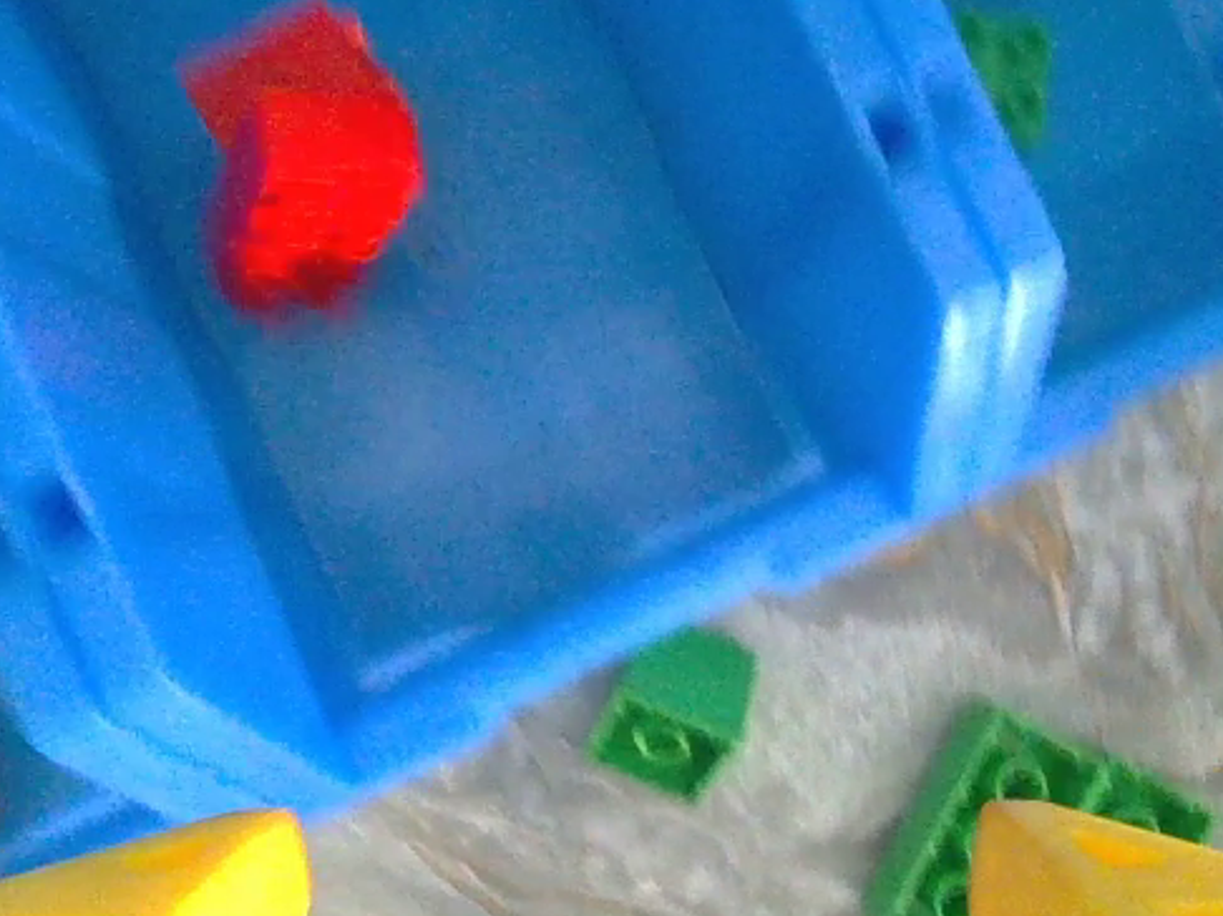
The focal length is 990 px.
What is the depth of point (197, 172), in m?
0.255
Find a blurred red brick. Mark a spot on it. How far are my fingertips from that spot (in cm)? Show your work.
Where the fingertips would meet: pixel (635, 863), depth ≈ 9.3 cm
Blurred red brick: pixel (308, 152), depth ≈ 21.8 cm
Ahead = object depth - fingertip depth = 21.8 - 9.3 = 12.5 cm
Right of the fingertips ≈ -7.1 cm
Down from the fingertips ≈ -11.0 cm
Total distance = √(ahead² + right² + down²) = √(12.5² + (-7.1)² + (-11.0)²) = 18.1 cm
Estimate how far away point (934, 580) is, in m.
0.268
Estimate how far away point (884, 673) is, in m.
0.266
